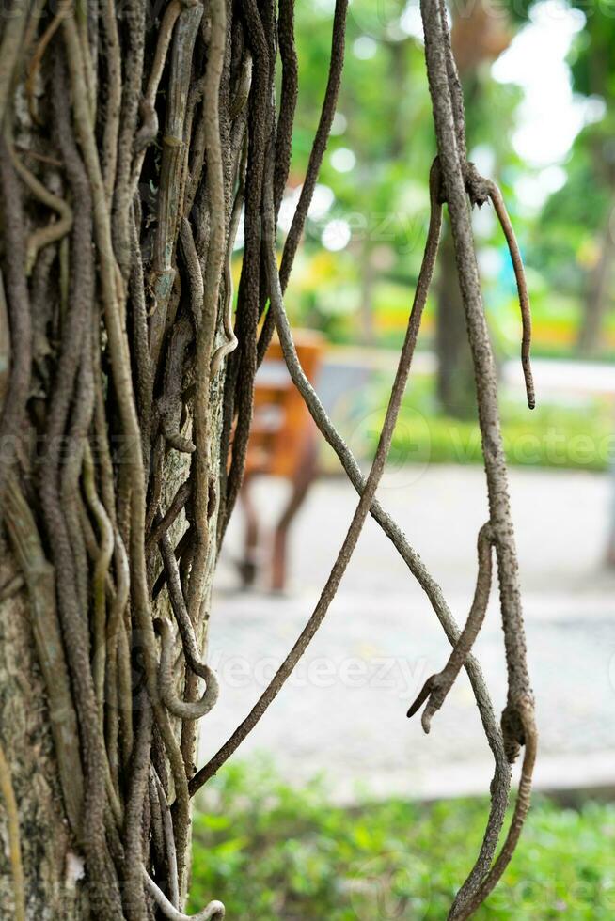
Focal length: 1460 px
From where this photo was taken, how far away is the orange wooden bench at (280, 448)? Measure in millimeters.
4516 mm.

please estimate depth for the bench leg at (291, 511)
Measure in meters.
Approximately 4.491 m.

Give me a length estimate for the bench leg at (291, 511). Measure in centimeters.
It's 48.1 cm long.

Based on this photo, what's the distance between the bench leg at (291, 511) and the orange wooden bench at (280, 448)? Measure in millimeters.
Just about 199 mm.

